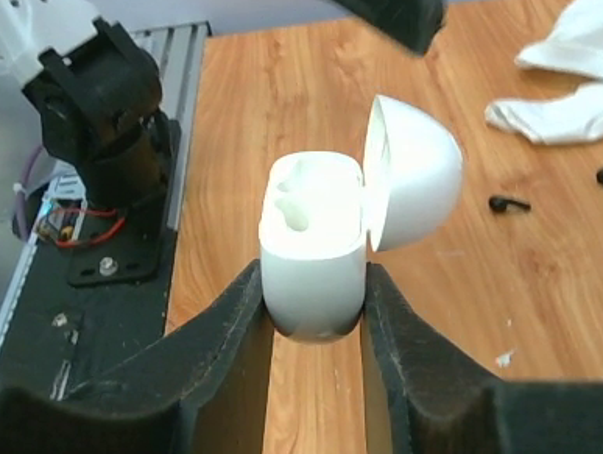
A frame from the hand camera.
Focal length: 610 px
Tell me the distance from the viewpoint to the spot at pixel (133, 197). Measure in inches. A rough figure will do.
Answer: 20 in
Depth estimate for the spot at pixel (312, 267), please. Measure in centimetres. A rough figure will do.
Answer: 11 cm
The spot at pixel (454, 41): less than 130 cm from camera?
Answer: Yes
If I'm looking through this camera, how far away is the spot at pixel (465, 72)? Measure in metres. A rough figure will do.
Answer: 0.60 m
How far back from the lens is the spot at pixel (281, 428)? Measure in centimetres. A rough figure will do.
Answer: 38 cm
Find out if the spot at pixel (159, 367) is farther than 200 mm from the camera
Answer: No
